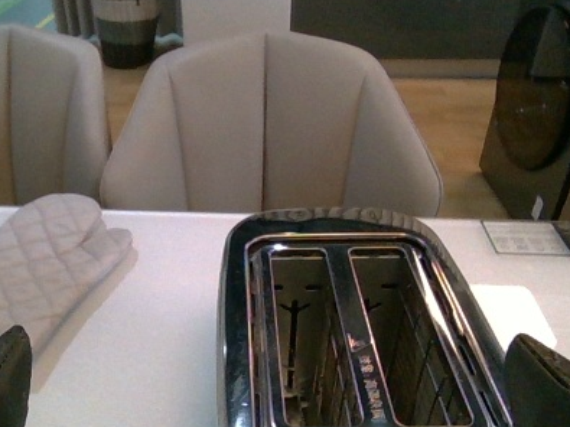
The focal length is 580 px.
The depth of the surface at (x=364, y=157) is 0.904 m.
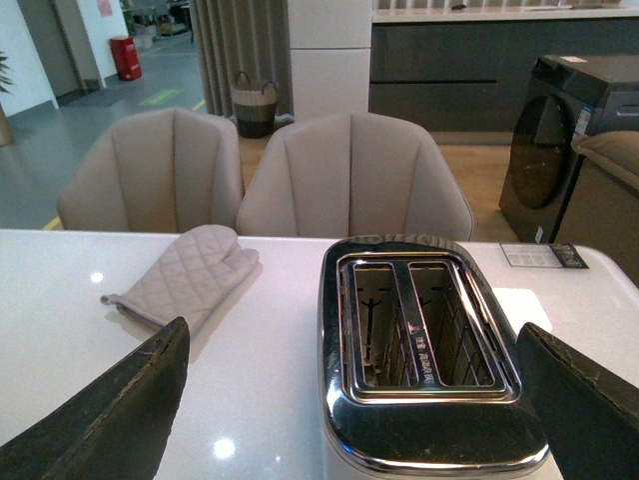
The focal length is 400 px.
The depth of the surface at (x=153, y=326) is 0.576 m.
